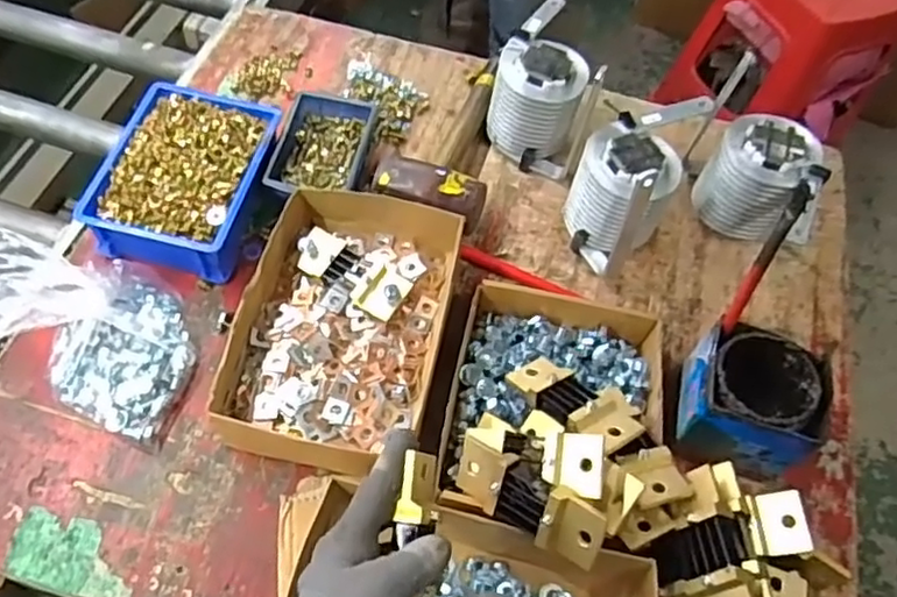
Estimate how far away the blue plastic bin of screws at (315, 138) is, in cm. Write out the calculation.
Endpoints: (318, 93), (286, 195)
Real size ≈ 12.0 cm
Apparent size = √((318 − 286)² + (195 − 93)²) = 107 px
Focal length ≈ 710 px
Distance from the camera = focal length × real size ÷ apparent size = 710 × 12.0 ÷ 107 = 79.6 cm
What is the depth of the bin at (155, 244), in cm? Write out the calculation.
Endpoints: (198, 90), (147, 263)
Real size ≈ 19.1 cm
Apparent size = √((198 − 147)² + (263 − 90)²) = 180 px
Distance from the camera = focal length × real size ÷ apparent size = 710 × 19.1 ÷ 180 = 75.3 cm
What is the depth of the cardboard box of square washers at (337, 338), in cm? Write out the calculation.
Endpoints: (373, 193), (306, 466)
Real size ≈ 27.0 cm
Apparent size = √((373 − 306)² + (466 − 193)²) = 281 px
Distance from the camera = focal length × real size ÷ apparent size = 710 × 27.0 ÷ 281 = 68.2 cm
